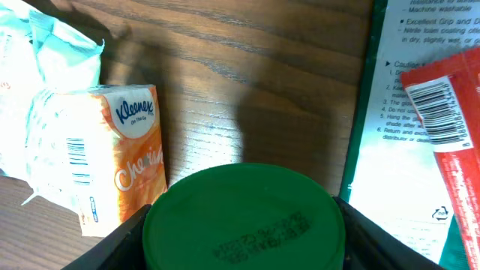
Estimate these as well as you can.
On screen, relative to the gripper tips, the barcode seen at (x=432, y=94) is higher.
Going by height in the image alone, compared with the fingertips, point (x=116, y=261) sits lower.
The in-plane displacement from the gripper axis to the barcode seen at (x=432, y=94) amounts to 8.4 centimetres to the right and 4.3 centimetres up.
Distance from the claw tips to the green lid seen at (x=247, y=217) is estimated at 2.0 centimetres.
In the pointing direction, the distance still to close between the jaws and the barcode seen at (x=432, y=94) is 3.0 centimetres.
